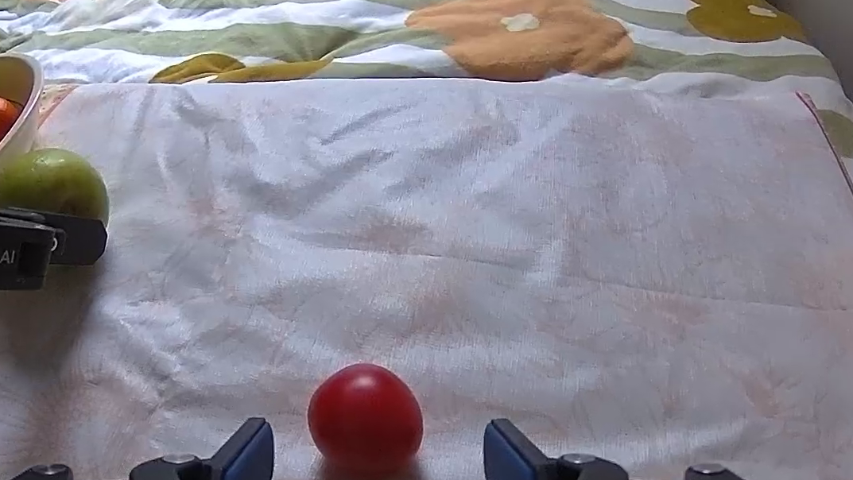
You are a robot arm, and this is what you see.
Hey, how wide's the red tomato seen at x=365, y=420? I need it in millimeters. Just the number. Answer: 31
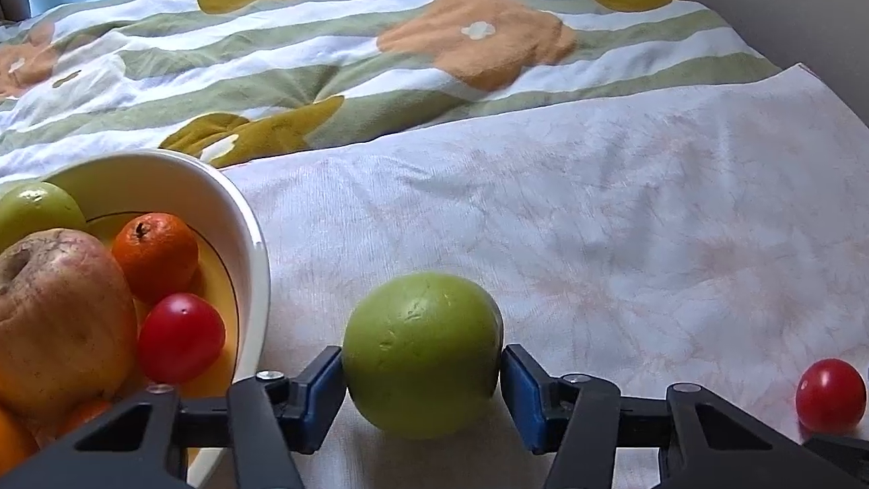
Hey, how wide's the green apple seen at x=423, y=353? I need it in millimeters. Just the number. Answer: 43
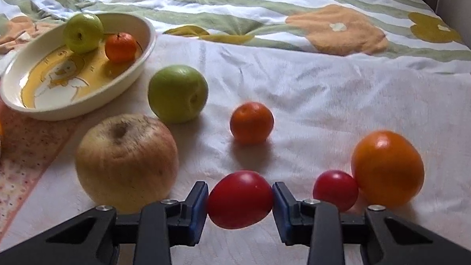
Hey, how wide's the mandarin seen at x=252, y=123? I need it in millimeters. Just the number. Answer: 36
